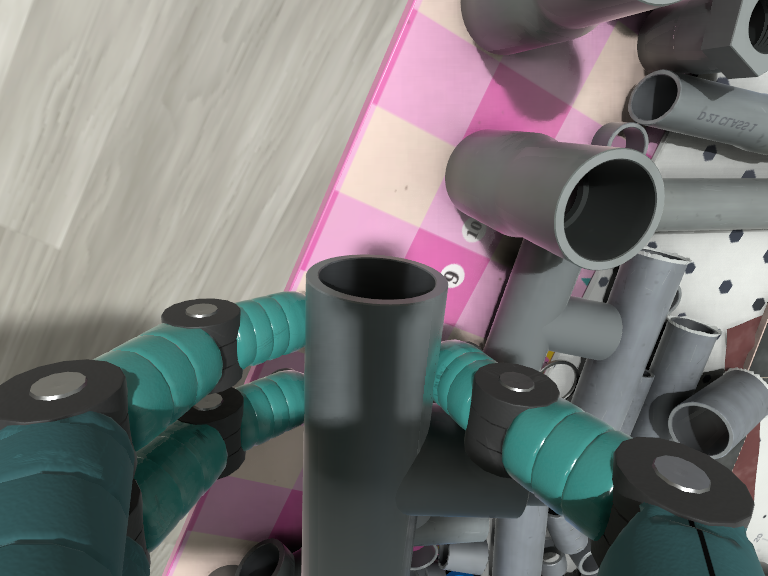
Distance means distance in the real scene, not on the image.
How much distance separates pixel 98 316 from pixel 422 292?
0.44 m

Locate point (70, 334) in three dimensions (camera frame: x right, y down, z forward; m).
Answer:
(-0.303, 0.045, 0.454)

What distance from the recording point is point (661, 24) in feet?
0.61

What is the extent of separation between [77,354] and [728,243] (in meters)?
0.53

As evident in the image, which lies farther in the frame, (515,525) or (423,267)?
(515,525)

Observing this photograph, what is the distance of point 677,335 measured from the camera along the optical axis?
23.7 cm

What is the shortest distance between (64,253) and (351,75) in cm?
30.8

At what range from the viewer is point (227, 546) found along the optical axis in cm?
24.4

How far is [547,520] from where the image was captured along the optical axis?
26.3 centimetres

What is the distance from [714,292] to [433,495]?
0.22 m

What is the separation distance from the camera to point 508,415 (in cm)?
9.6

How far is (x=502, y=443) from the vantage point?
9.8cm

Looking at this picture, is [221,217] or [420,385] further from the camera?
[221,217]

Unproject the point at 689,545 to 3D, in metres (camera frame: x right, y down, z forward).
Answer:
(0.041, 0.034, 0.063)

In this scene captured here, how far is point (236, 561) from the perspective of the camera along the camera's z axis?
249 mm

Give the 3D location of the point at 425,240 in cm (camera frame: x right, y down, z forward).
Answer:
(1.8, -2.1, 20.9)

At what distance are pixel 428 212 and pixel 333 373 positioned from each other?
116mm

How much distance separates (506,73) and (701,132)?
0.282 ft

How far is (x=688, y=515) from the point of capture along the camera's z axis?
6.9 centimetres

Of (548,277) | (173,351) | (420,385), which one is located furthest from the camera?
(548,277)

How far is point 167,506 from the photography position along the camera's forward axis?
87 millimetres

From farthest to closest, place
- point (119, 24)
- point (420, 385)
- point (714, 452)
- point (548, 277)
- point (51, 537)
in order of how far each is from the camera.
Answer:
1. point (119, 24)
2. point (714, 452)
3. point (548, 277)
4. point (420, 385)
5. point (51, 537)

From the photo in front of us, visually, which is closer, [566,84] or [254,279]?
[566,84]
